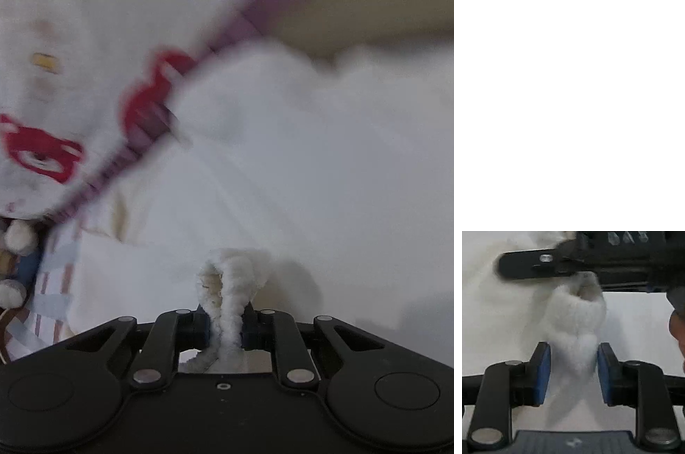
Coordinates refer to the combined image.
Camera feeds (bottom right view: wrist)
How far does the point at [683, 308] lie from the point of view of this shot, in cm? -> Roughly 18 cm.
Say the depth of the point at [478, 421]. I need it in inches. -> I'd say 3 in.
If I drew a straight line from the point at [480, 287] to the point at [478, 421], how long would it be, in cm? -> ~20 cm
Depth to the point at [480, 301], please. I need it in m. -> I'd estimate 0.24 m.
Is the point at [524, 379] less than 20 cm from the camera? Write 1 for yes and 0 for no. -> 1
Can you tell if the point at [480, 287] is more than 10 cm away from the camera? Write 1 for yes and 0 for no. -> 1
